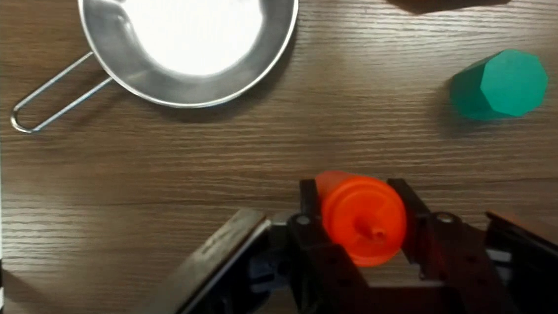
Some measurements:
Question: Estimate how far from the lens pixel [537, 162] is.
A) 25.0 cm
B) 40.8 cm
C) 9.3 cm
D) 15.3 cm
Answer: A

Question: Estimate how far from the lens pixel [161, 93] is.
A) 48.8 cm
B) 24.4 cm
Answer: B

Question: Estimate how far from the lens pixel [122, 175] is.
A) 41.3 cm
B) 65.3 cm
C) 26.2 cm
D) 103.1 cm
Answer: C

Question: Estimate how far from the lens pixel [28, 201] is.
A) 11.2 cm
B) 40.7 cm
C) 26.5 cm
D) 17.3 cm
Answer: C

